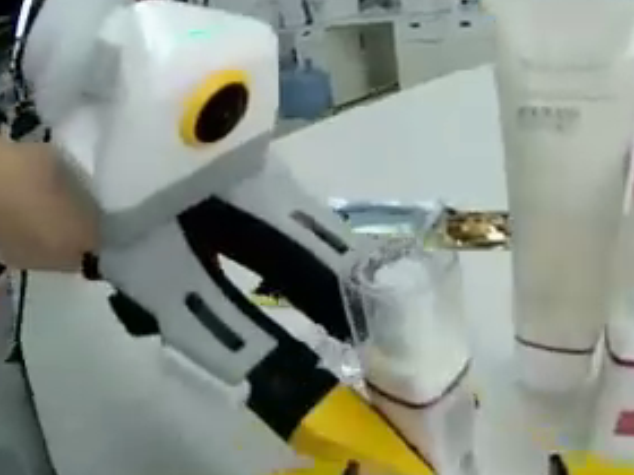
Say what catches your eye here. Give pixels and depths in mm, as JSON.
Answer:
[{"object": "tube", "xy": [567, 173], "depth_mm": 155}]

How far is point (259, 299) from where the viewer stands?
34.6 centimetres

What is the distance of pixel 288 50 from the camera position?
3864 mm

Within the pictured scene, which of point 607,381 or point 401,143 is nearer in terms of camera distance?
point 607,381

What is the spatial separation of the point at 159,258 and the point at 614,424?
16.4 cm

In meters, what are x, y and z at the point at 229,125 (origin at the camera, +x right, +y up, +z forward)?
(-0.029, 0.035, 0.149)

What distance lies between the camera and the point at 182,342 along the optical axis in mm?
142

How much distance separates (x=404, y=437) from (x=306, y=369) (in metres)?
0.038

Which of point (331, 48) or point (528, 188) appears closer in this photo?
point (528, 188)

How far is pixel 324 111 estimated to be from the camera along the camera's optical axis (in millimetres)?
3656

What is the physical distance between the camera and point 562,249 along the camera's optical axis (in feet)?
0.559

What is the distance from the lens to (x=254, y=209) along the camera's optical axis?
182 millimetres

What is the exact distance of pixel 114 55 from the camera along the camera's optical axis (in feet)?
0.403

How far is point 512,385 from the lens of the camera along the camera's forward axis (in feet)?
0.719

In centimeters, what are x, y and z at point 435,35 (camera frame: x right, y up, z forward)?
(66.6, 124.8, 265.8)

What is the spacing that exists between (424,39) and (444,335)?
295.9 cm

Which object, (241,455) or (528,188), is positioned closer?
(528,188)

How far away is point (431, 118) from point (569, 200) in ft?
1.724
